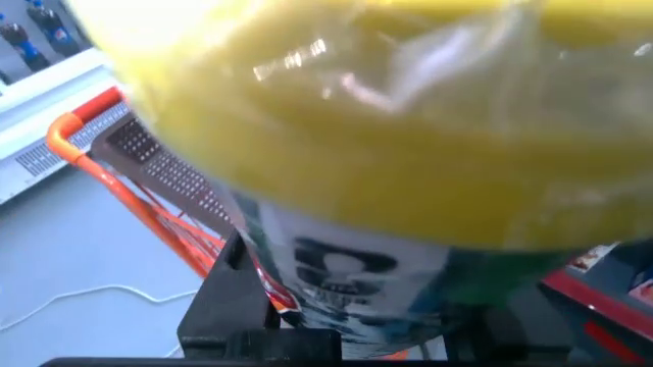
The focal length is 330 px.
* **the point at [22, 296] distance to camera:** 130 cm
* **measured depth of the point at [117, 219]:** 148 cm
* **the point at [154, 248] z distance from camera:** 139 cm
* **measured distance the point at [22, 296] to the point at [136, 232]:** 45 cm
